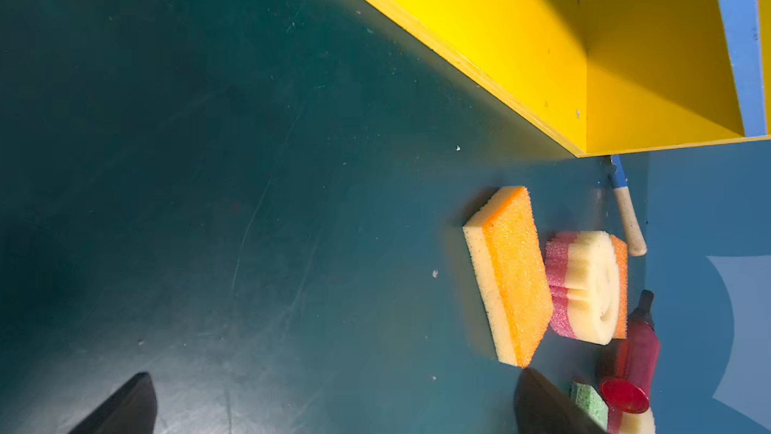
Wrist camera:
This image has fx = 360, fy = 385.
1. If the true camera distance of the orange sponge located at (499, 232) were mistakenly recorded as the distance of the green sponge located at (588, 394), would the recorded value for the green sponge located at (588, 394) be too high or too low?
too low
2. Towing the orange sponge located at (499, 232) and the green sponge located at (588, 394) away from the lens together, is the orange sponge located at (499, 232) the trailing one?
yes
